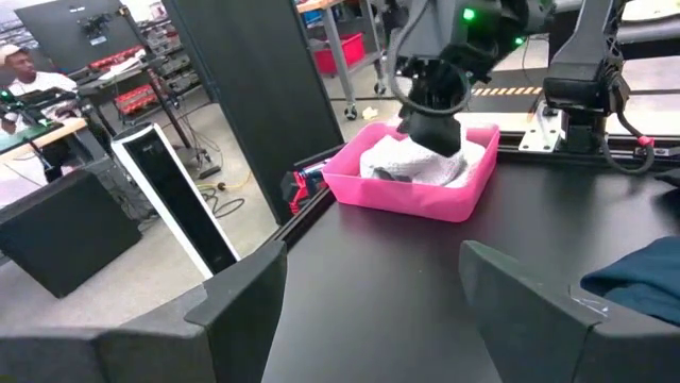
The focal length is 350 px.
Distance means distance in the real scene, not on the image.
direct distance the spot at x=124, y=85–the spot at x=639, y=349 - 134.9 inches
farther item, the spot at x=639, y=349 vs the spot at x=476, y=309 - The spot at x=476, y=309
real distance the spot at x=111, y=59 to the spot at x=344, y=278 - 124.1 inches
the spot at x=390, y=288 depth estimate - 17.0 inches
the spot at x=75, y=154 z distance from camera - 102.9 inches
